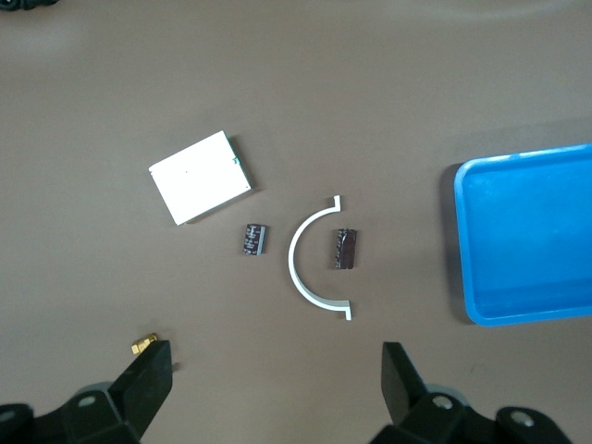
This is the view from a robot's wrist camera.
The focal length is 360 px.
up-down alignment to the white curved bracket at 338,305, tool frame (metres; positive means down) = 0.102
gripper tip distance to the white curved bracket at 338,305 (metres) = 0.423
